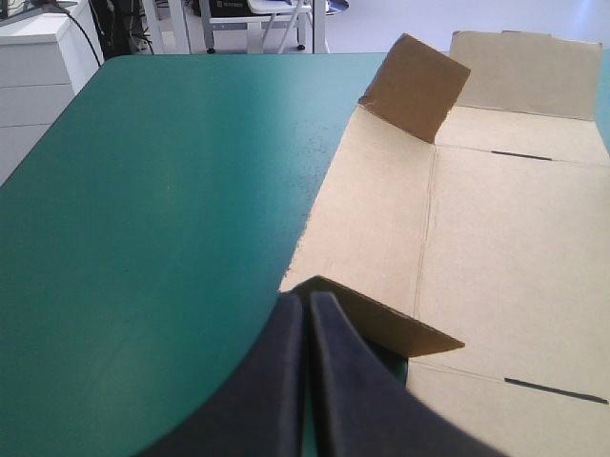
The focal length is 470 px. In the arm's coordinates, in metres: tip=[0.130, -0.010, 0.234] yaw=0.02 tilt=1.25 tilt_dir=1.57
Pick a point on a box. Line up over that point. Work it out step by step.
Box: pixel (475, 230)
Where the gripper would land: below the image
Offset right in the image ≈ 0.161 m
Offset up in the image ≈ 0.236 m
Image right, in the arm's axes = (cos(yaw), sin(yaw)) = (cos(0.02), sin(0.02)) = (1.000, 0.020)
Image up, in the arm's axes = (-sin(yaw), cos(yaw)) = (-0.020, 1.000)
Move = offset right × image right + offset up × image up = 0.161 × (1.000, 0.020) + 0.236 × (-0.020, 1.000) = (0.156, 0.239) m
Goal = tip + move = (0.130, -0.010) + (0.156, 0.239) = (0.286, 0.229) m
Distance to move = √(0.156² + 0.239²) = 0.285 m
Lined up before the move (within 0.02 m)? 0.285 ≥ 0.02, so no
